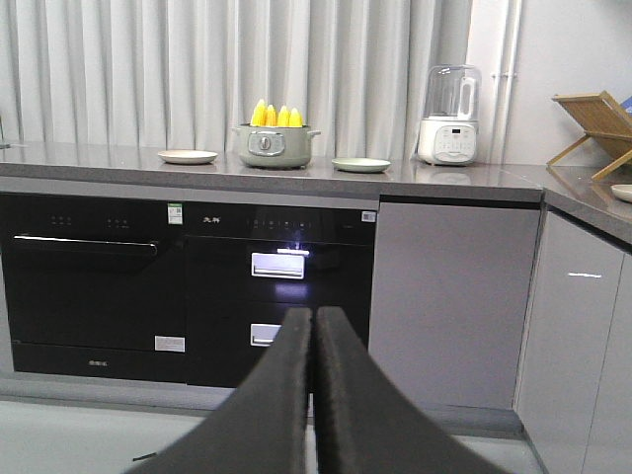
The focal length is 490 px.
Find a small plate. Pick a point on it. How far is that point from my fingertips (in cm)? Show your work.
Where the fingertips would meet: at (315, 345), depth: about 12.0 cm
Small plate: at (188, 156), depth: about 171.6 cm
Forward = object depth - fingertip depth = 171.6 - 12.0 = 159.6 cm
Right of the fingertips: about -44.2 cm
Down from the fingertips: about -26.2 cm
Total distance = sqrt(forward^2 + right^2 + down^2) = sqrt(159.6^2 + (-44.2)^2 + (-26.2)^2) = 167.7 cm
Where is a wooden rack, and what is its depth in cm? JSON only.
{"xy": [592, 124], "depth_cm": 179.3}
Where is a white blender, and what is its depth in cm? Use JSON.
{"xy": [449, 116], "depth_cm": 183.6}
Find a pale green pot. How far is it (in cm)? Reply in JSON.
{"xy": [274, 146], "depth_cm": 152.9}
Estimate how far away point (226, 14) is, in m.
2.00
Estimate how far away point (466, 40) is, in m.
1.94
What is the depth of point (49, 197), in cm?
153.6
